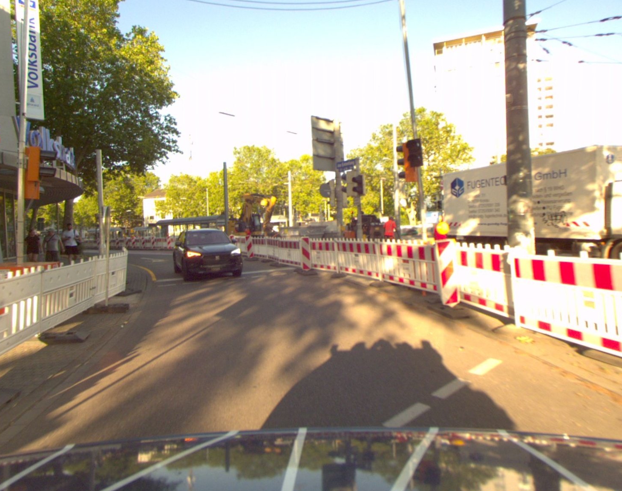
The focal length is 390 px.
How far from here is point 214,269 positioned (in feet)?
38.5

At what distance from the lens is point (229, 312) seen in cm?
798

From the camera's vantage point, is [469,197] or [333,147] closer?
[469,197]

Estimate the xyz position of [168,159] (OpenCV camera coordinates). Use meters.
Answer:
(-11.58, -6.99, 30.96)

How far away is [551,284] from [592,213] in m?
8.10

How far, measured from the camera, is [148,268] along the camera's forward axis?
715 inches

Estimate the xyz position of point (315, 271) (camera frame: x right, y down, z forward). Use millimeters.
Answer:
(133, 803, 12352)

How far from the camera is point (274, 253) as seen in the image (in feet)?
52.0

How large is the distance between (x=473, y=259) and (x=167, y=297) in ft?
39.1

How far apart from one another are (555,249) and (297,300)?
27.9 ft

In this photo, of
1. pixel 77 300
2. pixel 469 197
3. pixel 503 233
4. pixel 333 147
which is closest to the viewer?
pixel 77 300

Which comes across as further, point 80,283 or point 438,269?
point 80,283

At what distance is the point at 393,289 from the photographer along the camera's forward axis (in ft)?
28.1

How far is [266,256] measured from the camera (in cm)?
1706

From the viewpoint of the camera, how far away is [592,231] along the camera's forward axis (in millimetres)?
10534

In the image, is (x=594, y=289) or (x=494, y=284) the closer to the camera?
(x=594, y=289)

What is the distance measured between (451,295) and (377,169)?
50530 mm

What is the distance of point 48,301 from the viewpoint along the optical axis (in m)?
5.94

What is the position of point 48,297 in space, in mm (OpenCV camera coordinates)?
(-4024, 787, 5878)

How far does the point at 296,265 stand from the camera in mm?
13259

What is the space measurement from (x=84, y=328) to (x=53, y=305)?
41.6 inches

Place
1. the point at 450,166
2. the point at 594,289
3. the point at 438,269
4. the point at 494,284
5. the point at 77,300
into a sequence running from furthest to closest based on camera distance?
the point at 450,166
the point at 77,300
the point at 438,269
the point at 494,284
the point at 594,289

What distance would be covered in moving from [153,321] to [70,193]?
10.4 meters
